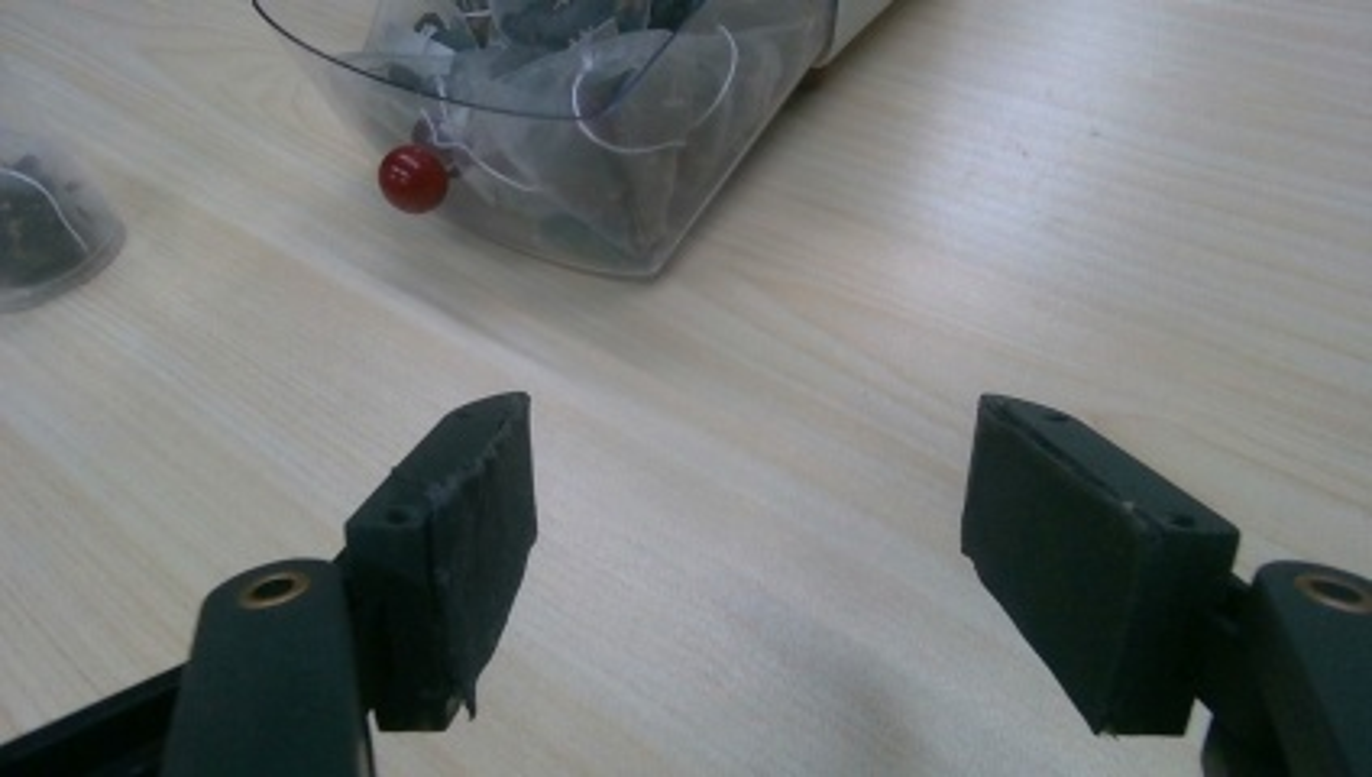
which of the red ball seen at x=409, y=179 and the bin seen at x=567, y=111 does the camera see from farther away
the red ball

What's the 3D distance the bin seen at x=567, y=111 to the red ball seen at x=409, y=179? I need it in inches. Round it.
about 2 in

